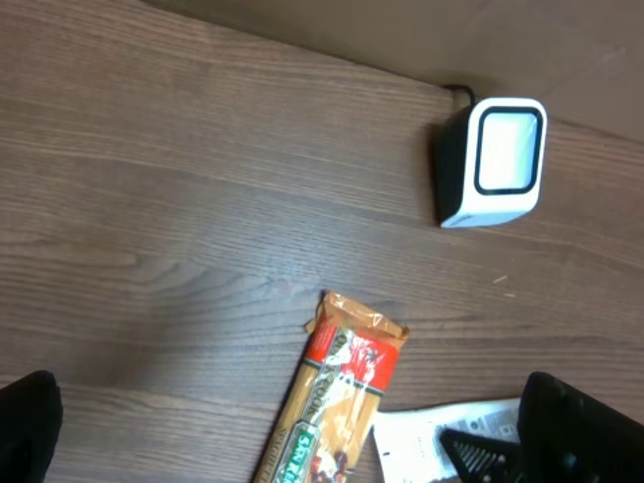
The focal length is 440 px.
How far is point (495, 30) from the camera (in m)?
0.414
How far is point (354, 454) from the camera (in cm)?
40.6
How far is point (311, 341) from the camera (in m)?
0.429
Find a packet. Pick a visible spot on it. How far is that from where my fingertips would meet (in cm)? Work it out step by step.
Where the fingertips would meet: at (279, 397), depth ≈ 9.5 cm
Packet: at (357, 340), depth ≈ 42.1 cm
Forward = object depth - fingertip depth = 42.1 - 9.5 = 32.6 cm
Right of the fingertips ≈ 7.2 cm
Down from the fingertips ≈ 6.0 cm
Distance = sqrt(forward^2 + right^2 + down^2) = sqrt(32.6^2 + 7.2^2 + 6.0^2) = 33.9 cm
